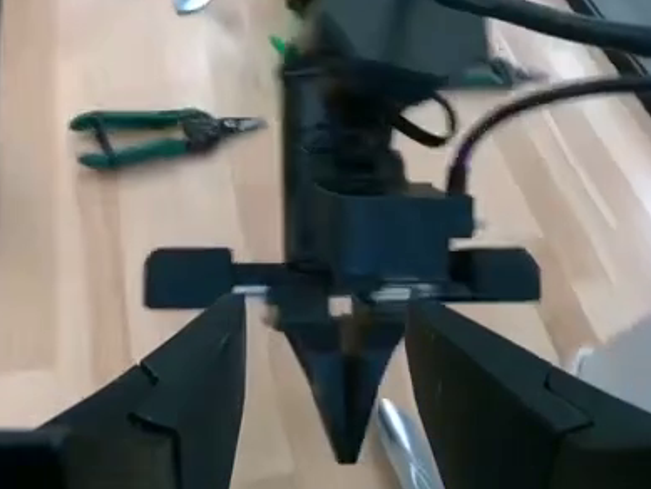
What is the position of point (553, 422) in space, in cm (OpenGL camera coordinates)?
(2.5, -2.0, -6.4)

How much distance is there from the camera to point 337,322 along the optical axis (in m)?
0.25

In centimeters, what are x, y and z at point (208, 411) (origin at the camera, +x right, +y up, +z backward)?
(-1.6, -2.2, -7.1)

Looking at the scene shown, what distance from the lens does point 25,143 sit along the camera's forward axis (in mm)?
418

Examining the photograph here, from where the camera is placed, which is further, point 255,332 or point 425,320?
point 255,332

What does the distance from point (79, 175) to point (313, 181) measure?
0.26 metres

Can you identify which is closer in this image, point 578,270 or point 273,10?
point 578,270

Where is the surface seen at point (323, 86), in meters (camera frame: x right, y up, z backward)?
(-0.001, 0.070, -0.239)

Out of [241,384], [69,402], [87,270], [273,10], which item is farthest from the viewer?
[273,10]

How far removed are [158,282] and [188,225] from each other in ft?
0.65

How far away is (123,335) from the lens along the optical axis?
36.3 centimetres

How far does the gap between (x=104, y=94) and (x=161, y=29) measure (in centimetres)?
10.8

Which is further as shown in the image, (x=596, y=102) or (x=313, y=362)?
(x=596, y=102)

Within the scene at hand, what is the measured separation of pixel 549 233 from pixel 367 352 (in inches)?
13.09

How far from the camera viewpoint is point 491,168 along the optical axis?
1.812 ft

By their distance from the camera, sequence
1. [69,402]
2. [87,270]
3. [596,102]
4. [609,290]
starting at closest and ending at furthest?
[69,402] < [87,270] < [609,290] < [596,102]

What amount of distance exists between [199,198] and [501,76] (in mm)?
389

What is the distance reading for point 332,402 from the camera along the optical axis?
0.26 m

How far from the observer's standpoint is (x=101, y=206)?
407 mm

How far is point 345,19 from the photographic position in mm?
189

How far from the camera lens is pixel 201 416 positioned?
0.07m

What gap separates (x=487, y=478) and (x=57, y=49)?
0.53 m

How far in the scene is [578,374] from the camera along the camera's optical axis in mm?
421
